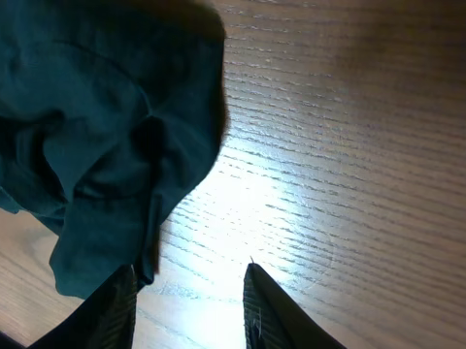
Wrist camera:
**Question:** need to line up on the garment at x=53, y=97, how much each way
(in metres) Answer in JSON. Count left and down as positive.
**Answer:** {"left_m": 0.077, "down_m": -0.037}

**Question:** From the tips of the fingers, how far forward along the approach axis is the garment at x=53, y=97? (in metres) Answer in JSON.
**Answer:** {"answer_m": 0.105}

